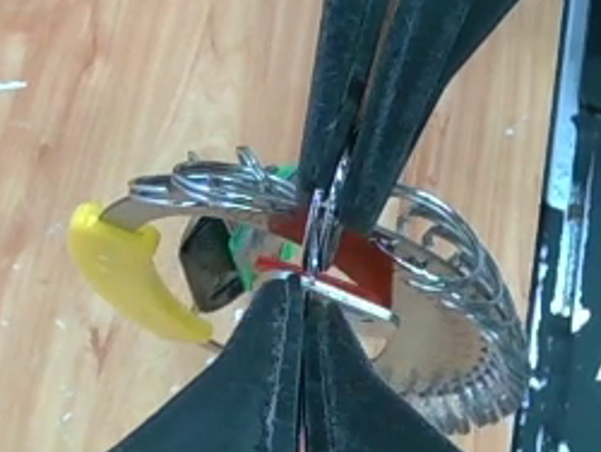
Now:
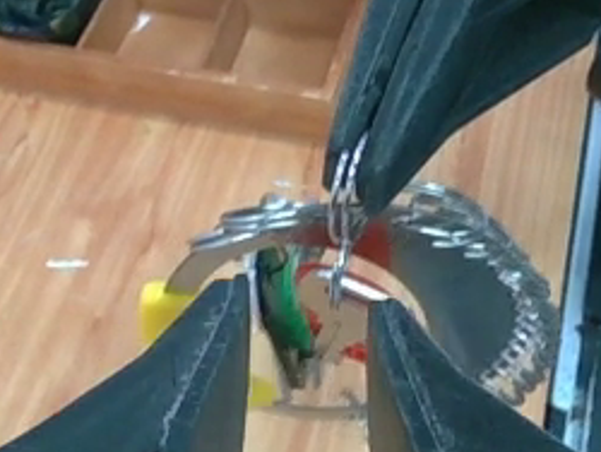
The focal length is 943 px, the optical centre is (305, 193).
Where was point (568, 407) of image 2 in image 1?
[565, 205]
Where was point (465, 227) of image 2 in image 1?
moved
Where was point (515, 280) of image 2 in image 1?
moved
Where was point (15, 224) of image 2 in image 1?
out of view
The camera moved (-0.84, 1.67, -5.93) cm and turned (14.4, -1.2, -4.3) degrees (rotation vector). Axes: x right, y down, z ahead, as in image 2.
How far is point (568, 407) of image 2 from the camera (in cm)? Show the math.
In image 1: (565, 205)
Lens distortion: small
Corrected for the turn = (565, 205) rotated by (-14.4, 1.2, 4.3) degrees = (586, 470)
Shift in y = 470 - 407 = 63 px
Pixels from centre = 470 - 193 = 277 px
Depth = (focal length * move down - pixels from centre * move ahead) / shift = (943 * 1.67 - 277 * (-5.93)) / 63 = (1574.81 - (-1642.61)) / 63 = 3217.42 / 63 = 51.1 cm
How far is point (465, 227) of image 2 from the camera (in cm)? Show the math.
In image 1: it moved, so can't triangulate
Estimated depth ≈ 18.3 cm
